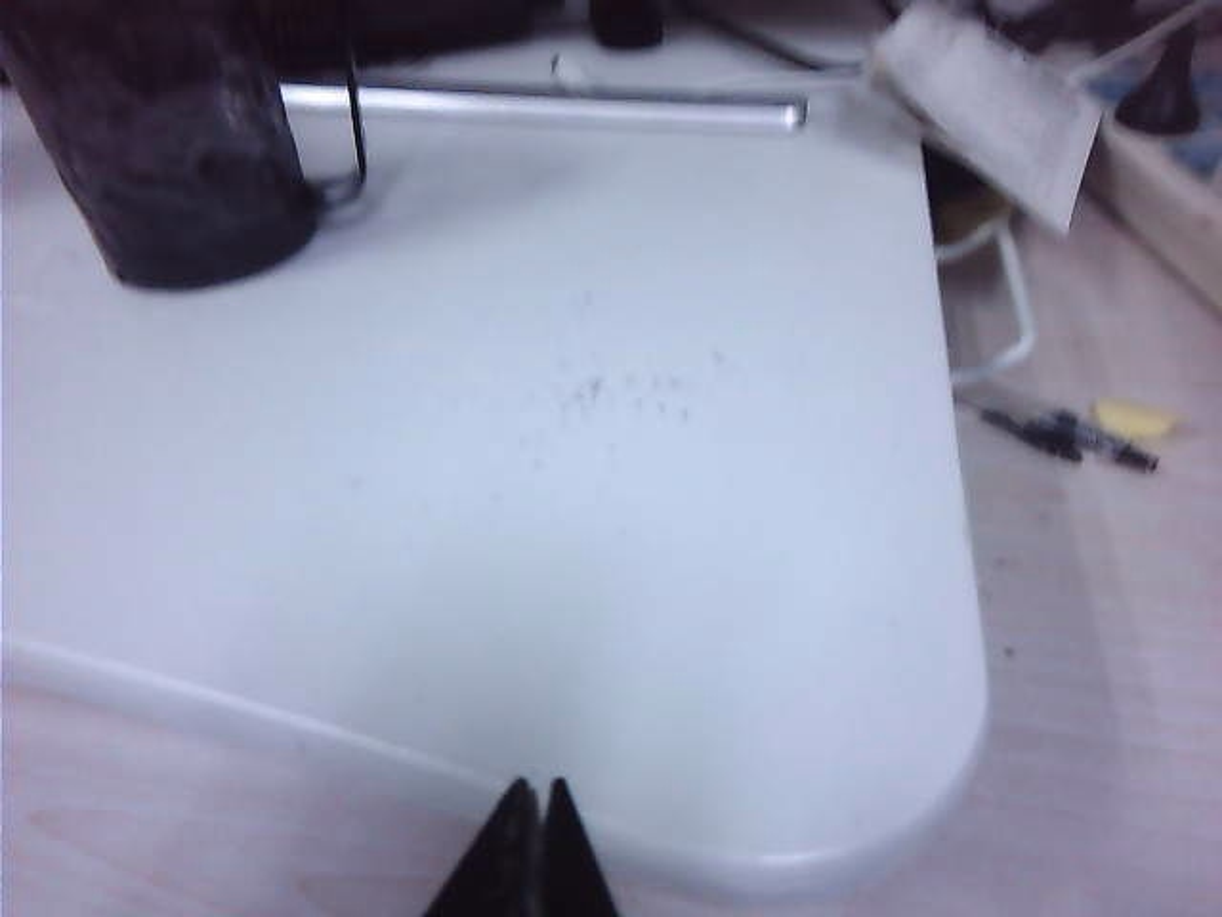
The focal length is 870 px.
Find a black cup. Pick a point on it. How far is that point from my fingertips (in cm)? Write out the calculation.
Where the fingertips would meet: at (540, 794), depth ≈ 9.6 cm
Black cup: at (149, 96), depth ≈ 25.6 cm
Forward = object depth − fingertip depth = 25.6 − 9.6 = 16.0 cm
Right of the fingertips ≈ -13.0 cm
Down from the fingertips ≈ -14.2 cm
Straight-line distance = √(forward² + right² + down²) = √(16.0² + (-13.0)² + (-14.2)²) = 25.0 cm
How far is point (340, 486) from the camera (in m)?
0.219
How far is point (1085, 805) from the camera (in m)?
0.208
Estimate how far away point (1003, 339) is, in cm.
35.0
